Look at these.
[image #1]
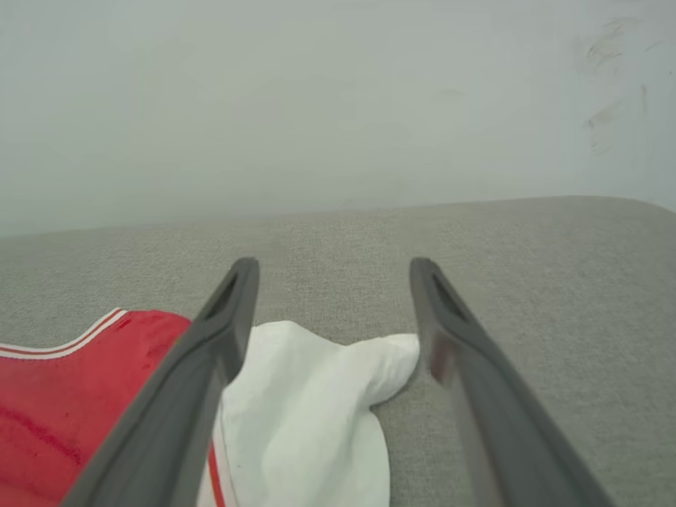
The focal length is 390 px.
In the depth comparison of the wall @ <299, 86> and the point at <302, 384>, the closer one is the point at <302, 384>.
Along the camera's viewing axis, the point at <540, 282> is 10.9 inches out.
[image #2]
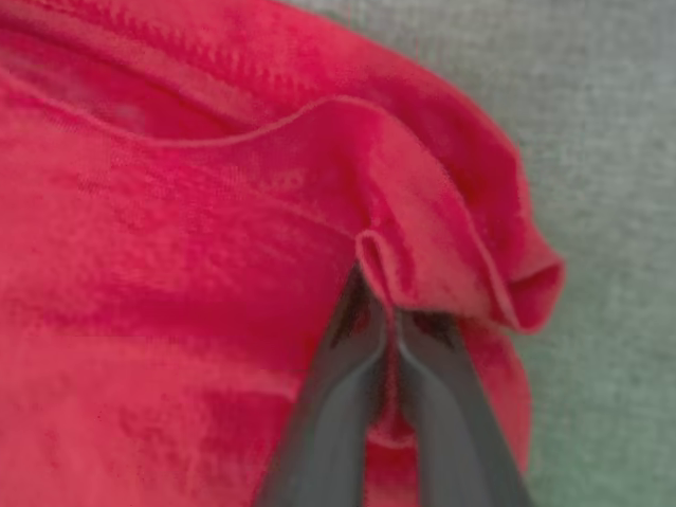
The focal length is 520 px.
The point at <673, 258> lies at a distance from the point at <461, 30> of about 1.9 inches.
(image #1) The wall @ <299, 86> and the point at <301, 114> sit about 1.4 inches from each other.
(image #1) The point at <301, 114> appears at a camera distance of 20.3 inches.
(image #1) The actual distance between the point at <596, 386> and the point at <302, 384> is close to 6.2 inches.
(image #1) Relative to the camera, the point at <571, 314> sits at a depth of 9.8 inches.
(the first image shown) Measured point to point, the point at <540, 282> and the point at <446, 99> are 12.7 inches apart.
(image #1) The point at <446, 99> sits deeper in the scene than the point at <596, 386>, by 11.9 inches.
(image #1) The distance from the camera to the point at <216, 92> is 19.6 inches.
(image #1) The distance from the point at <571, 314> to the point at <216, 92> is 18.7 inches.
